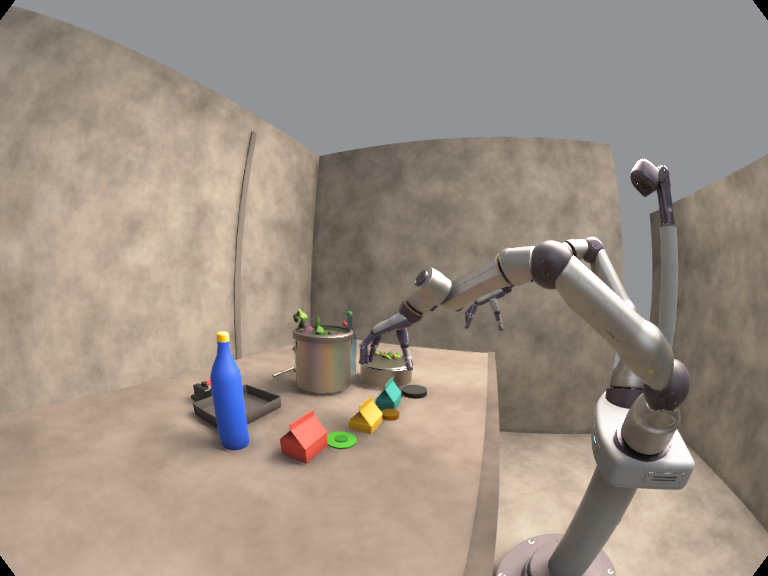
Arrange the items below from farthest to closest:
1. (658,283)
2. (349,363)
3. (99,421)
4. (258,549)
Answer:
1. (658,283)
2. (349,363)
3. (99,421)
4. (258,549)

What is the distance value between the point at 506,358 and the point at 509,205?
114.0 centimetres

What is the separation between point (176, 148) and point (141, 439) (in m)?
1.462

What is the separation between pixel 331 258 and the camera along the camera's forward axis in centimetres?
243.1

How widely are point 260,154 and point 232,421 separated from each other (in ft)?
6.190

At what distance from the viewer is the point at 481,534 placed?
11.84 inches

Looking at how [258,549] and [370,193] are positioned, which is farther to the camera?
[370,193]

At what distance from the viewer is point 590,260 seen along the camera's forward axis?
0.803 meters

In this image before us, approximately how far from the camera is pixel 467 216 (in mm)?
2014

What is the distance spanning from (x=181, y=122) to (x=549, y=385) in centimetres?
301.3

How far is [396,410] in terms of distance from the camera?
0.761 m

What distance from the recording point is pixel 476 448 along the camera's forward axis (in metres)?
0.568

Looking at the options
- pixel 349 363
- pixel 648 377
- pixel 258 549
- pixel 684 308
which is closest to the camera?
pixel 258 549

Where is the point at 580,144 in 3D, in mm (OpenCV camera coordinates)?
(1558, -1138, 1653)

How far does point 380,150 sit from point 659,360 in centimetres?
240.2

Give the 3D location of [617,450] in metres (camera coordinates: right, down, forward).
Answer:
(0.518, 0.361, 0.398)

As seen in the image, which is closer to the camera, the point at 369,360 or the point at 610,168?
the point at 369,360

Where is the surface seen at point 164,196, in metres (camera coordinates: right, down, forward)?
(-1.170, -0.488, 1.129)

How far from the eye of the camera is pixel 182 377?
83.6cm

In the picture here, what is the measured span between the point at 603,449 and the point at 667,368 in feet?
0.877

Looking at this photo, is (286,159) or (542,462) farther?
(286,159)

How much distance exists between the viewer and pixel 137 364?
101.1 centimetres

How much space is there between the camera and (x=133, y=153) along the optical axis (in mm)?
895
